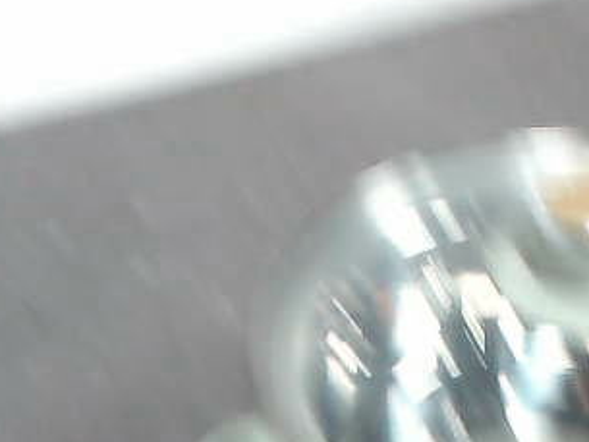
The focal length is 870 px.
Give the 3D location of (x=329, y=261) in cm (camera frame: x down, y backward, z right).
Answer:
(1.7, -36.6, 1.5)

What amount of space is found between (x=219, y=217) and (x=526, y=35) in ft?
1.10

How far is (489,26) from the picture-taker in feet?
2.63

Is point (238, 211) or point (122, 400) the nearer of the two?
point (122, 400)

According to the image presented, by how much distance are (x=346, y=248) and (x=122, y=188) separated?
13.46 inches

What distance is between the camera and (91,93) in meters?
0.80

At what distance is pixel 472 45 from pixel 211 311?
0.37 meters

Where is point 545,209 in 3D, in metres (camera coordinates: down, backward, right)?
(-0.004, -0.277, 0.080)

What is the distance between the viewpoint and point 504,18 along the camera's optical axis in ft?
2.65

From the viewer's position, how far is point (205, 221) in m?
0.63

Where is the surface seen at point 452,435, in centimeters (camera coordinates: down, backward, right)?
(9.4, -37.4, 6.9)

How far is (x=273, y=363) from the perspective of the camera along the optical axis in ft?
1.04

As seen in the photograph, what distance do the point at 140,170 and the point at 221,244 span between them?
0.12 metres

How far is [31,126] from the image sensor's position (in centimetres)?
76.3

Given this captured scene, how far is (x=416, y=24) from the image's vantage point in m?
0.82

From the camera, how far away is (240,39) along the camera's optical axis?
848 mm

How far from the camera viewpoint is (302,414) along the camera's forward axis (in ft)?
1.00

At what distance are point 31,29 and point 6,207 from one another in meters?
0.19

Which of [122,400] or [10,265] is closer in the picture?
[122,400]

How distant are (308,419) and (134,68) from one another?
22.95 inches
